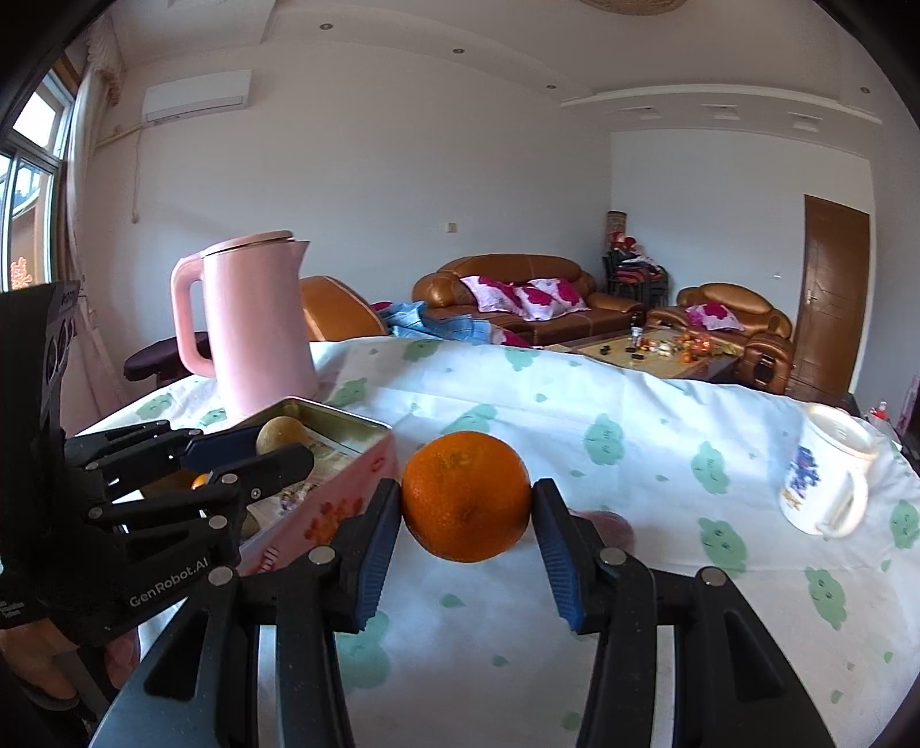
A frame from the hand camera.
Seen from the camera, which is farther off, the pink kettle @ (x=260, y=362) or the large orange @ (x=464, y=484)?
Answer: The pink kettle.
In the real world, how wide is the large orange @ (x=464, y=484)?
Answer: About 0.041 meters across.
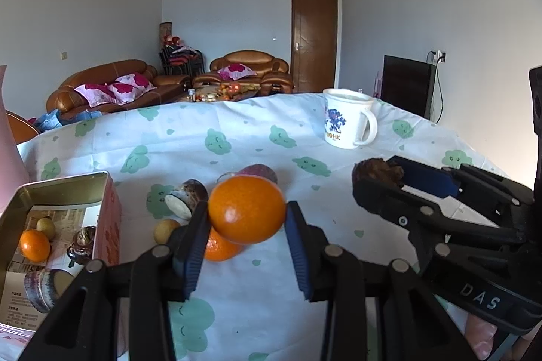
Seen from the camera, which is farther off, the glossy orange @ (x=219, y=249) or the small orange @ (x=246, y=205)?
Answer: The glossy orange.
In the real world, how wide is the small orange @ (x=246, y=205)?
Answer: About 0.038 meters across.
